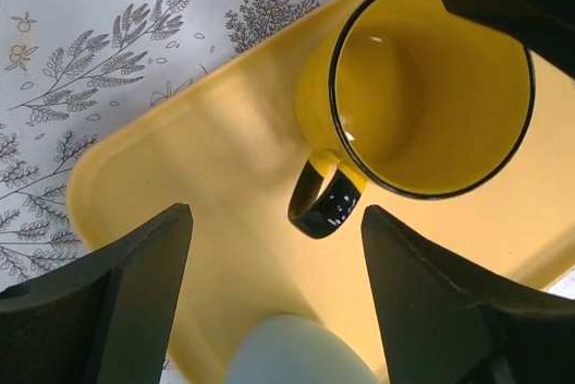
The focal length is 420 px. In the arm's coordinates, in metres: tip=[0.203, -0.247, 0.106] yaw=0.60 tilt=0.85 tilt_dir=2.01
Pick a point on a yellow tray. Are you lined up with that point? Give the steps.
Yellow tray: at (221, 150)
Where the gripper would land if lowered vertically: (248, 184)
Error right in the picture ≈ -0.014 m
Error up in the picture ≈ 0.020 m
Picture right, in the arm's axes = (cos(yaw), sin(yaw)) = (cos(0.60), sin(0.60)) = (0.825, 0.565)
Picture up, in the arm's axes = (-sin(yaw), cos(yaw)) = (-0.565, 0.825)
Move = error right × picture right + error up × picture up = -0.014 × (0.825, 0.565) + 0.020 × (-0.565, 0.825) = (-0.023, 0.009) m
Target = tip + move = (0.203, -0.247) + (-0.023, 0.009) = (0.180, -0.238) m
Distance to move = √((-0.023)² + 0.009²) = 0.025 m
Lined up (within 0.02 m)? 0.025 ≥ 0.02, so no
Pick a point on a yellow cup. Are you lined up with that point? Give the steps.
Yellow cup: at (415, 97)
Where the gripper would land if lowered vertically: (248, 184)
Error right in the picture ≈ 0.096 m
Error up in the picture ≈ 0.050 m
Picture right, in the arm's axes = (cos(yaw), sin(yaw)) = (cos(0.60), sin(0.60)) = (0.825, 0.565)
Picture up, in the arm's axes = (-sin(yaw), cos(yaw)) = (-0.565, 0.825)
Move = error right × picture right + error up × picture up = 0.096 × (0.825, 0.565) + 0.050 × (-0.565, 0.825) = (0.051, 0.095) m
Target = tip + move = (0.203, -0.247) + (0.051, 0.095) = (0.254, -0.152) m
Distance to move = √(0.051² + 0.095²) = 0.108 m
Lined up (within 0.02 m)? 0.108 ≥ 0.02, so no
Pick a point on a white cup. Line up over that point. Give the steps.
White cup: at (291, 368)
Where the gripper would land if lowered vertically: (248, 184)
Error right in the picture ≈ 0.010 m
Error up in the picture ≈ -0.067 m
Picture right, in the arm's axes = (cos(yaw), sin(yaw)) = (cos(0.60), sin(0.60)) = (0.825, 0.565)
Picture up, in the arm's axes = (-sin(yaw), cos(yaw)) = (-0.565, 0.825)
Move = error right × picture right + error up × picture up = 0.010 × (0.825, 0.565) + (-0.067) × (-0.565, 0.825) = (0.046, -0.050) m
Target = tip + move = (0.203, -0.247) + (0.046, -0.050) = (0.249, -0.297) m
Distance to move = √(0.046² + (-0.050)²) = 0.068 m
Lined up before moving (within 0.02 m)? 0.068 ≥ 0.02, so no
